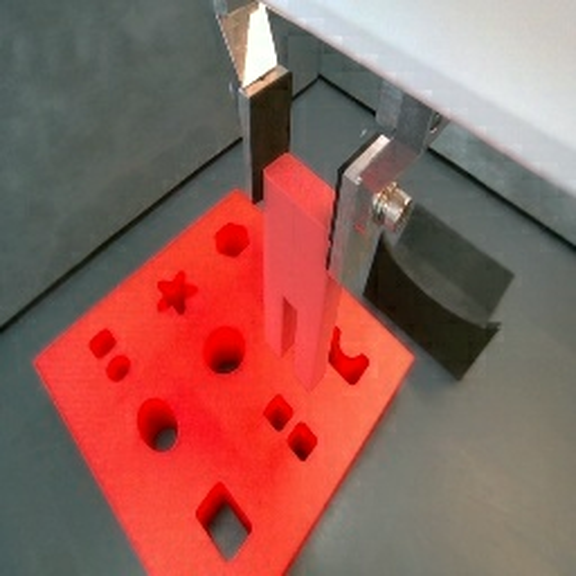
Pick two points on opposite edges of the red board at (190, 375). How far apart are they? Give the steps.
Real size ≈ 22.9 cm
Endpoints: (110, 295), (323, 508)
Size in pixels = √((323 − 110)² + (508 − 295)²) = 301 px
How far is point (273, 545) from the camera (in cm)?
23.6
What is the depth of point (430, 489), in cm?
30.2
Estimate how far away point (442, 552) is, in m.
0.28
